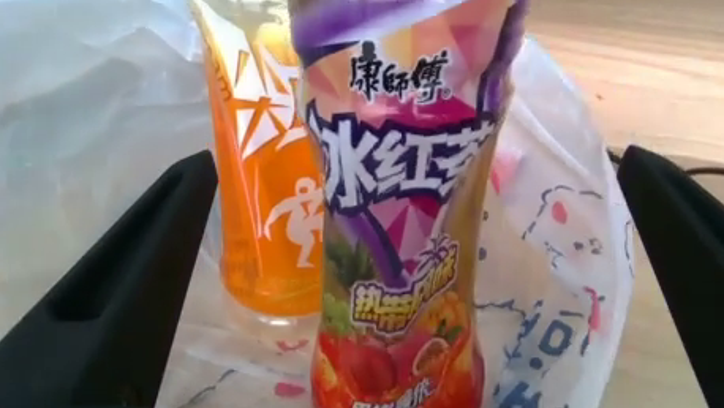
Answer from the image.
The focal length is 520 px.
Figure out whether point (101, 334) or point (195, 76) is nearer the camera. point (101, 334)
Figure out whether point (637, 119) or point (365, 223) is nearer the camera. point (365, 223)
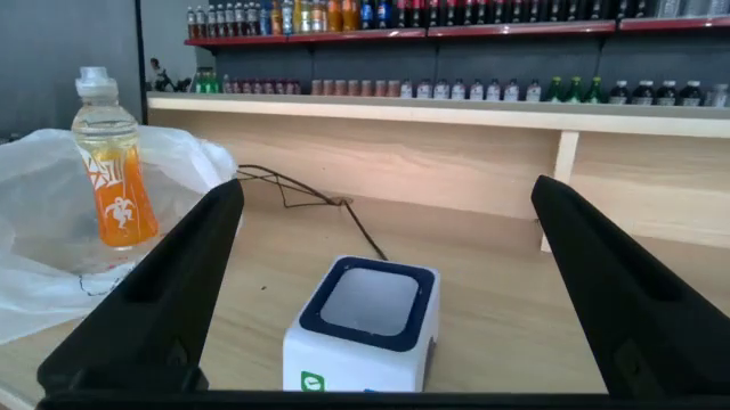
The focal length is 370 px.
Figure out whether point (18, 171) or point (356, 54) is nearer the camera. point (18, 171)
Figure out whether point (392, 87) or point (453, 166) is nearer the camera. point (453, 166)
